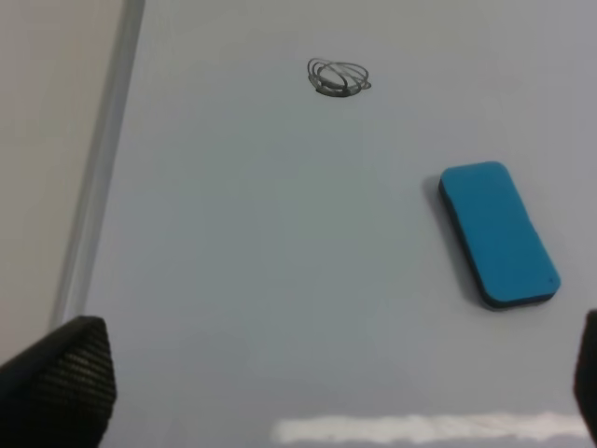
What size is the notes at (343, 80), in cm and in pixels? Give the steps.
Actual span ≈ 6.3 cm
Edges: (308, 75), (370, 84)
Span in the image = √((370 - 308)² + (84 - 75)²) = 63 px
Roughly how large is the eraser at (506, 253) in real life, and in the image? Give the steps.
Actual span ≈ 12.8 cm
Edges: (471, 165), (526, 303)
Span in the image = √((526 - 471)² + (303 - 165)²) = 149 px
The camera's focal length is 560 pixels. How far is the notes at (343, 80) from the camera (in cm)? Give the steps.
Distance = focal length · actual span / span in the image = 560 · 6.3 / 63 = 56.0 cm
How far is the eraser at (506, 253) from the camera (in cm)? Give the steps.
Distance = focal length · actual span / span in the image = 560 · 12.8 / 149 = 48.1 cm
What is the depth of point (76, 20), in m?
0.593
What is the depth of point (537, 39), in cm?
58.4
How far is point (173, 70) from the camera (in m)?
0.593
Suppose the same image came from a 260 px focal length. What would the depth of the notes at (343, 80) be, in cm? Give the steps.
Distance = focal length · actual span / span in the image = 260 · 6.3 / 63 = 26.0 cm
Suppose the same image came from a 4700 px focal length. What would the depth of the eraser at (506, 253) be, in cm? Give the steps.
Distance = focal length · actual span / span in the image = 4700 · 12.8 / 149 = 403.8 cm
